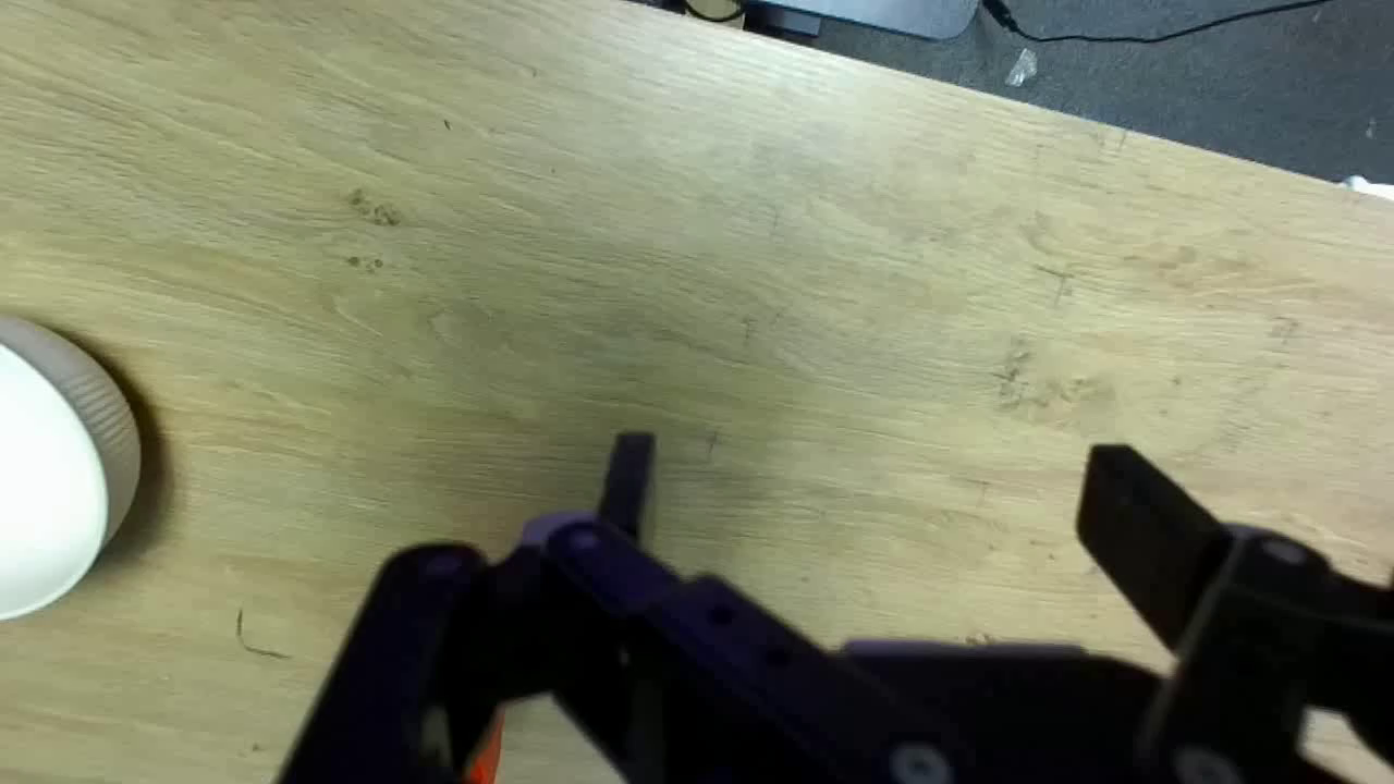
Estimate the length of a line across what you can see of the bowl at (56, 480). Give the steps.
True size ~ 11.6 cm
Edge pixels: (70, 342), (70, 589)
Apparent size = 589 - 342 = 247 px
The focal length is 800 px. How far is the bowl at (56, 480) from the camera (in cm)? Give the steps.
Distance from the camera = focal length * true size / apparent size = 800 * 11.6 / 247 = 37.6 cm
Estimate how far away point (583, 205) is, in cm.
39.0
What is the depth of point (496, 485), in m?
0.44
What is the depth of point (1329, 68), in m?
1.26
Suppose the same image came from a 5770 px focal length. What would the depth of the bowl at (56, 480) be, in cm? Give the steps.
Distance from the camera = focal length * true size / apparent size = 5770 * 11.6 / 247 = 271.0 cm
